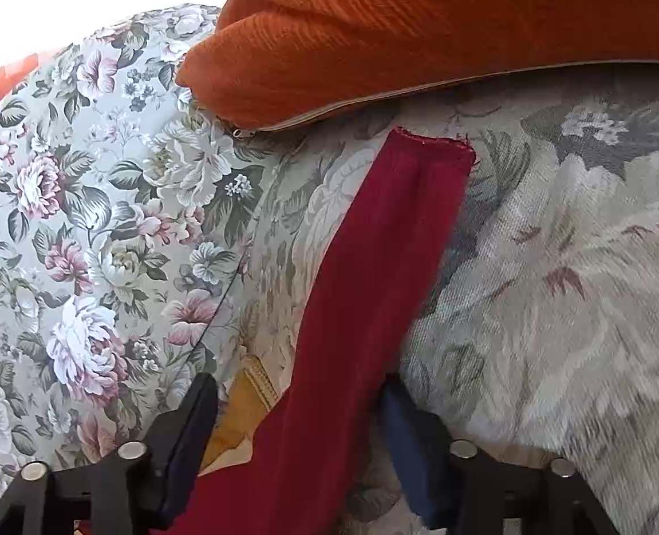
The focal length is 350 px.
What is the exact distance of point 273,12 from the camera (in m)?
0.129

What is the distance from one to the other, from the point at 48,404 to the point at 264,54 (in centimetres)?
43.7

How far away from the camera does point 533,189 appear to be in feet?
0.331

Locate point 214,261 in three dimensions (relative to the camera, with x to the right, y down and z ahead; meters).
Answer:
(-0.113, -0.006, 0.335)

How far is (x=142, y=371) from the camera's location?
0.321 meters

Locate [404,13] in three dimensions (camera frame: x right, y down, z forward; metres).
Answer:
(0.027, -0.085, 0.095)

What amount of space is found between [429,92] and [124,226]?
12.68 inches

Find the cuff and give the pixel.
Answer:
[433, 146]

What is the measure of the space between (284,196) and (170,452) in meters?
0.248

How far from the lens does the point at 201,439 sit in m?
0.087

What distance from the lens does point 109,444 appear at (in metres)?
0.308

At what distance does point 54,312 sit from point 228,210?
0.246 meters

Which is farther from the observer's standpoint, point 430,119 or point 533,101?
point 430,119

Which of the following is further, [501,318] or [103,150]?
[103,150]

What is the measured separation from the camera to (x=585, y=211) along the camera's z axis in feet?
0.266

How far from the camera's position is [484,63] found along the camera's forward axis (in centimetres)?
11.0

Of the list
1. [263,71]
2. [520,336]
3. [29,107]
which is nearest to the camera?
[520,336]

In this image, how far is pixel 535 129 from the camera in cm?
10.9
